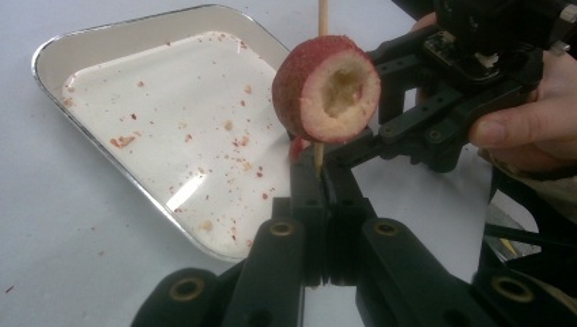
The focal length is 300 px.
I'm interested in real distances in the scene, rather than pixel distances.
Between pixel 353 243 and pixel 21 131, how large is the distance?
152 millimetres

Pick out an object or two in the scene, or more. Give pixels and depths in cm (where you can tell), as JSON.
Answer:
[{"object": "white tray", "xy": [102, 41], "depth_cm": 16.0}, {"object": "thin wooden skewer", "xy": [323, 17]}]

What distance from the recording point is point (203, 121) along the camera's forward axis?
0.569ft

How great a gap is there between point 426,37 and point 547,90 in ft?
0.233

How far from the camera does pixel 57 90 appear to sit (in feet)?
0.471

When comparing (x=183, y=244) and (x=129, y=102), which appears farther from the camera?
(x=129, y=102)

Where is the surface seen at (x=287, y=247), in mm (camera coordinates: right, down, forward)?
(0, 18, 64)

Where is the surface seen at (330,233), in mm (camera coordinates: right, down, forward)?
(11, 19, 79)

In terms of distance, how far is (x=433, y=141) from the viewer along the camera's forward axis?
146 millimetres

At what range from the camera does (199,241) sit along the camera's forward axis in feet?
0.425

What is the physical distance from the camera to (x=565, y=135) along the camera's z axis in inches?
6.15

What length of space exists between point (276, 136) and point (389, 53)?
0.089 m

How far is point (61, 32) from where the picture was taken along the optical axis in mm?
168

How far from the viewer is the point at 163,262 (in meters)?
0.128

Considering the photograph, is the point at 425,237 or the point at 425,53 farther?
the point at 425,237

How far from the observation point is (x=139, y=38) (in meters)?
0.177

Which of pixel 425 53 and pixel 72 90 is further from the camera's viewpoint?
pixel 425 53

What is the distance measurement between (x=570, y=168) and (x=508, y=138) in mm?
87
